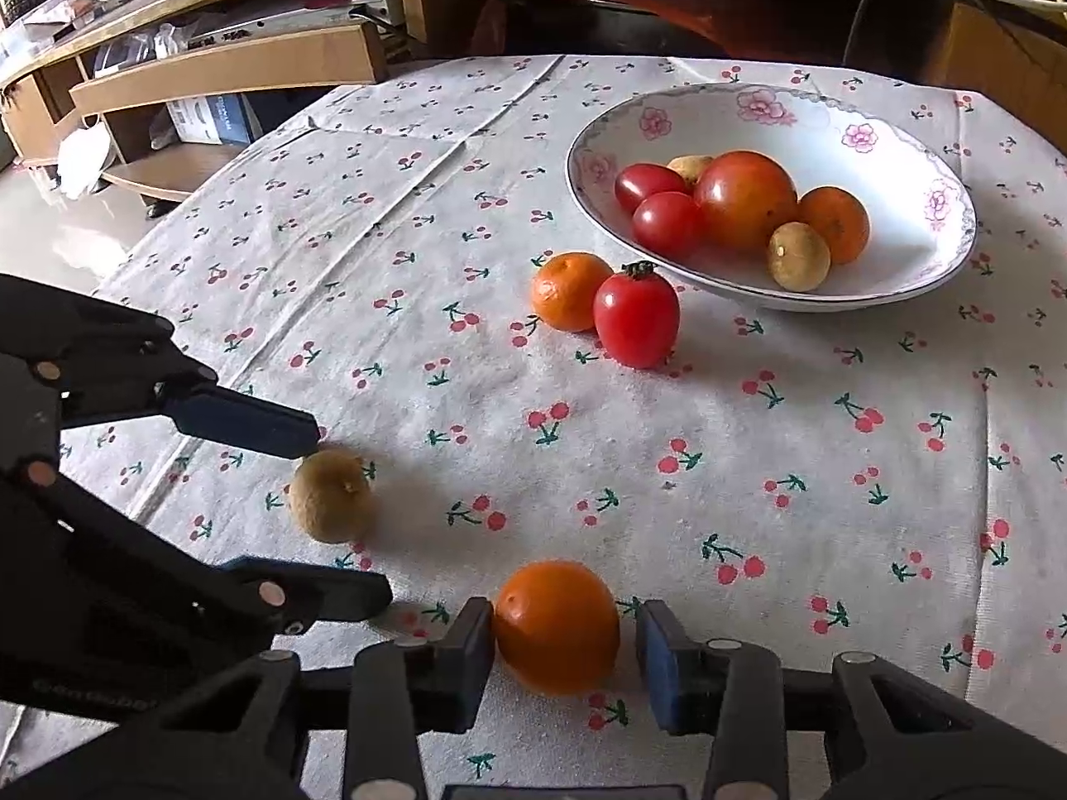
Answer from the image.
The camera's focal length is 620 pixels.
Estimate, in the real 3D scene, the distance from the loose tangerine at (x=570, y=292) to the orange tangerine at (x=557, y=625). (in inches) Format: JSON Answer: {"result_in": 5}
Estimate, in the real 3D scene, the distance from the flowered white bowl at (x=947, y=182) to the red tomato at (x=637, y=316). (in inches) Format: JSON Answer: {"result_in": 7}
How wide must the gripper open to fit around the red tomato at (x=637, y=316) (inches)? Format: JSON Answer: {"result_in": 1}
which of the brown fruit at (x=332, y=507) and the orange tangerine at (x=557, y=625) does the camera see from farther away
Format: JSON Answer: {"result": "brown fruit"}
